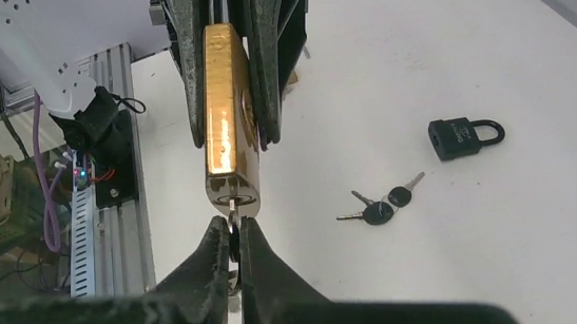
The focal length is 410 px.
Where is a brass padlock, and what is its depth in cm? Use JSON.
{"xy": [231, 145], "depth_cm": 11.4}
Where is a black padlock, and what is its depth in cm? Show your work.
Pixel: (454, 137)
Opposite edges: (431, 141), (505, 132)
Size in pixels = sqrt((505 - 431)**2 + (141 - 132)**2) = 75 px
True size ~ 9.6 cm
Depth = focal length * true size / size in pixels = 410 * 9.6 / 75 = 52.5 cm
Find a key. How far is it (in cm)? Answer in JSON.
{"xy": [400, 195], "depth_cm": 52.7}
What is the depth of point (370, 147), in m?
0.585
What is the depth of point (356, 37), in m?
0.715
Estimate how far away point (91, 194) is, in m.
0.671
